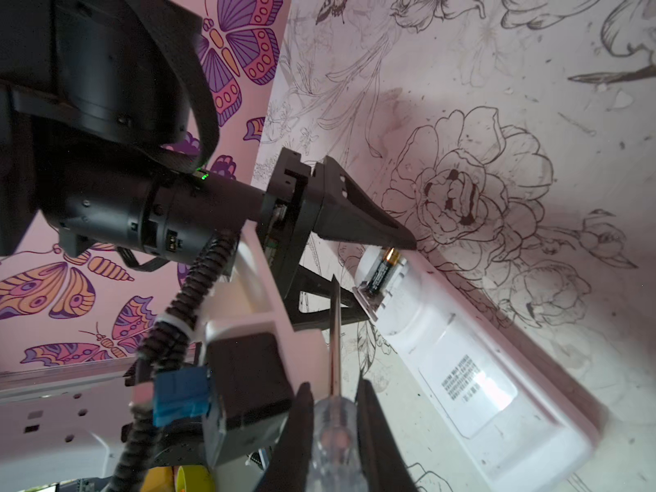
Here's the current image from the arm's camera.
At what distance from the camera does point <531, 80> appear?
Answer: about 13.9 cm
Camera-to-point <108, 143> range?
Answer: about 14.8 cm
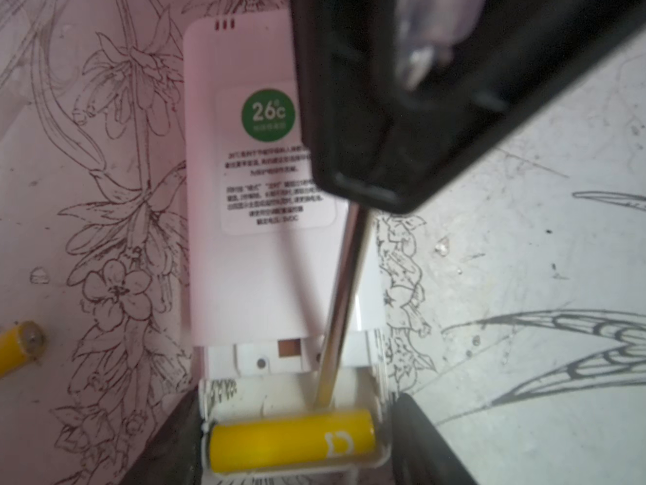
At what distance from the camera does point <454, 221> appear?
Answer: about 11.2 cm
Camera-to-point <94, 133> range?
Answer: about 10.8 cm
